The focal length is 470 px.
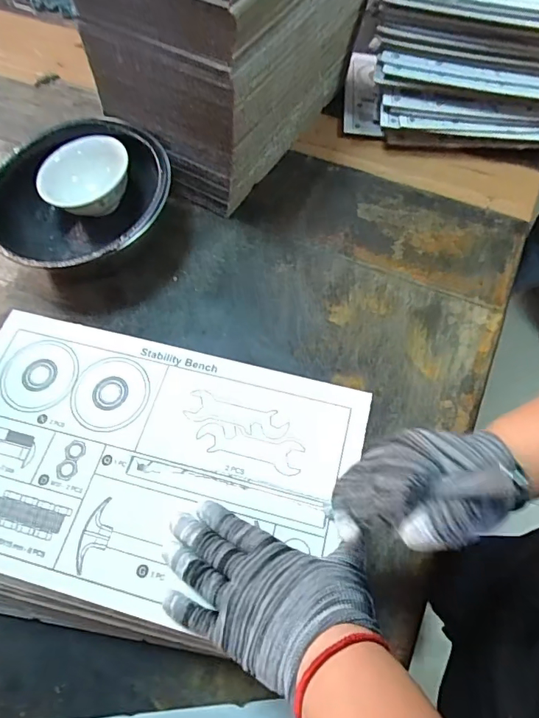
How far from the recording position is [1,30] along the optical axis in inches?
37.46

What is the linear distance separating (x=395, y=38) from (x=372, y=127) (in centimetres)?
12.5

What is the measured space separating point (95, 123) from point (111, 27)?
0.147m

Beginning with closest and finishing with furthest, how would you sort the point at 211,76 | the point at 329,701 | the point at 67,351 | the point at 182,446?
the point at 329,701 < the point at 182,446 < the point at 67,351 < the point at 211,76

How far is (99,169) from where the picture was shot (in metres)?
0.649

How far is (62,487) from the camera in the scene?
401 mm

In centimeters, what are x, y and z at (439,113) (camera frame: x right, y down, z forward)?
(26.0, -37.6, 71.9)

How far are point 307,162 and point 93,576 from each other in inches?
25.64

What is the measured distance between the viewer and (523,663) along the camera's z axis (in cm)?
34.5

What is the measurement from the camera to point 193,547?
0.365 metres

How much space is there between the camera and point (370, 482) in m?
0.306

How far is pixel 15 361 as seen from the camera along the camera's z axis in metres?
0.457

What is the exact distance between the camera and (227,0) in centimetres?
44.1

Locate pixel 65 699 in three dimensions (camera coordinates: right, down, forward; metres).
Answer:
(-0.188, 0.314, 0.435)

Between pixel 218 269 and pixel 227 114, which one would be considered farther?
pixel 218 269

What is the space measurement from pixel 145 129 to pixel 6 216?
0.230 meters

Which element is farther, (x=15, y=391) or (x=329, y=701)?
(x=15, y=391)

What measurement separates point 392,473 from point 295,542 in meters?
0.127

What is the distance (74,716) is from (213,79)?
647mm

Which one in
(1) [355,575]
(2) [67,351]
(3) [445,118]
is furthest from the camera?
(3) [445,118]

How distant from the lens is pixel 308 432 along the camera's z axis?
42.4cm

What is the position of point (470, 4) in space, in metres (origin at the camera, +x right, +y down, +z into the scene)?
(0.281, -0.496, 0.656)

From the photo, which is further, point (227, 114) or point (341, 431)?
point (227, 114)
